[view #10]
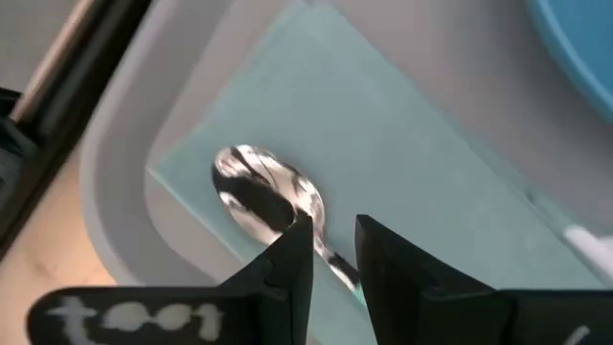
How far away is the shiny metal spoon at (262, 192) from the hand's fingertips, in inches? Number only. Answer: 2.4
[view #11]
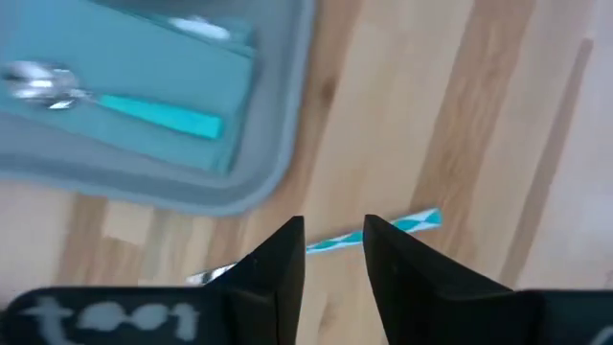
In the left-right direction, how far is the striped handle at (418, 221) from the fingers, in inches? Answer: 3.2 to the right
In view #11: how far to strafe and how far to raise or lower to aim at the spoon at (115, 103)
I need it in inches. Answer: 6.9 to the left / 0.9 up
